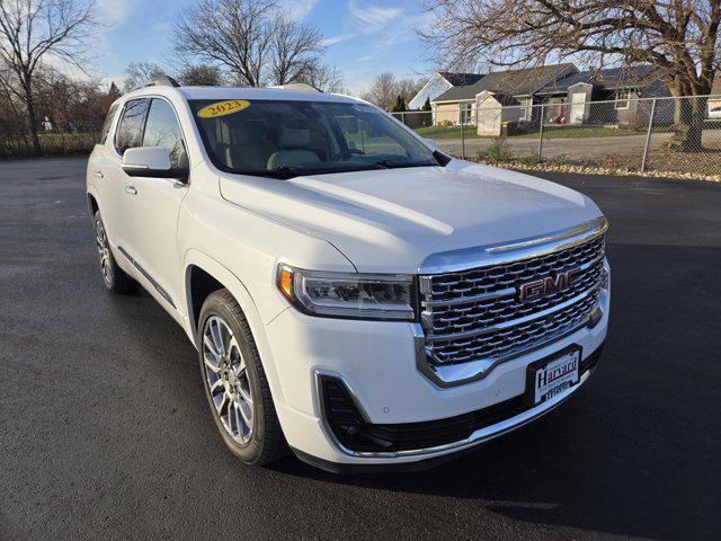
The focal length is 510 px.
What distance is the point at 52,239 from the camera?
8047mm

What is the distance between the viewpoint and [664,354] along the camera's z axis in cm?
366

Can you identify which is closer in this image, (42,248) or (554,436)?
(554,436)

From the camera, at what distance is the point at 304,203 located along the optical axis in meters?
2.33

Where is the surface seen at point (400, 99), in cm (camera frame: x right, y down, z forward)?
(448, -1911, 5756)

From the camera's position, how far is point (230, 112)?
330cm

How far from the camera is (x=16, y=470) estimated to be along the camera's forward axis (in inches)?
102

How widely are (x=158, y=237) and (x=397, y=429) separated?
212 cm

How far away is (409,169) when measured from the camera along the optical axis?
3.23 m

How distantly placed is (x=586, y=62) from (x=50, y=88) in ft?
116

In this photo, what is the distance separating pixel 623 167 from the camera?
46.3ft

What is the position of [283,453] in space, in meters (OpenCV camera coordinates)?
(-0.36, 0.85, 2.40)

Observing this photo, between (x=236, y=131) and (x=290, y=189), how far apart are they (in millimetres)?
865

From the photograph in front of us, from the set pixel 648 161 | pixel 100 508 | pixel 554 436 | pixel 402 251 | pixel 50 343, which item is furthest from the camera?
pixel 648 161

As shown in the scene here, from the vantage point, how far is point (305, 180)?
9.20 feet

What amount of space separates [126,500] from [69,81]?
136 feet

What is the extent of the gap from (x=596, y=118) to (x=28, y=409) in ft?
165

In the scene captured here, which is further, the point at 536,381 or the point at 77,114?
the point at 77,114

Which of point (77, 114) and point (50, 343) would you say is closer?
point (50, 343)

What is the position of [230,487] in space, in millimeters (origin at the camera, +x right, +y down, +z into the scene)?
(-618, 1030, 2441)

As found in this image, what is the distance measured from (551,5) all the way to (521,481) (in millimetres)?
15368

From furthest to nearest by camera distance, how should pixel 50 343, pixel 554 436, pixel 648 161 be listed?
pixel 648 161, pixel 50 343, pixel 554 436

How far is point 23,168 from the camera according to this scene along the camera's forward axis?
24.2 meters
